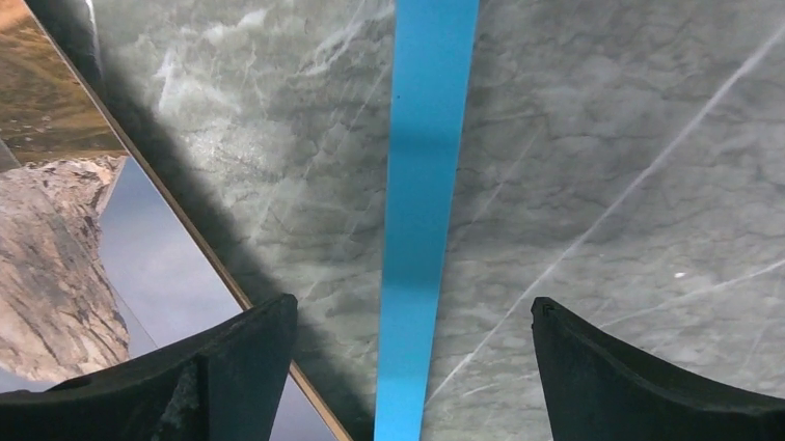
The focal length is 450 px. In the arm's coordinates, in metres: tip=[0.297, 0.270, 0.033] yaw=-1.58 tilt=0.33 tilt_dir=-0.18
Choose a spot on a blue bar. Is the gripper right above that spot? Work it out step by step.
Blue bar: pixel (435, 21)
Spot straight below the gripper: (411, 293)
Offset right in the picture ≈ 0.008 m
Offset up in the picture ≈ 0.084 m
Picture right, in the arm's axes = (cos(yaw), sin(yaw)) = (cos(-1.58), sin(-1.58)) = (-0.009, -1.000)
Picture up, in the arm's axes = (-sin(yaw), cos(yaw)) = (1.000, -0.009)
Move = offset right * picture right + offset up * picture up = 0.008 * (-0.009, -1.000) + 0.084 * (1.000, -0.009) = (0.084, -0.009) m
Goal = tip + move = (0.297, 0.270) + (0.084, -0.009) = (0.381, 0.261) m
Length of the move = sqrt(0.084^2 + (-0.009)^2) = 0.084 m
Lined up (within 0.02 m)? 0.084 >= 0.02, so no
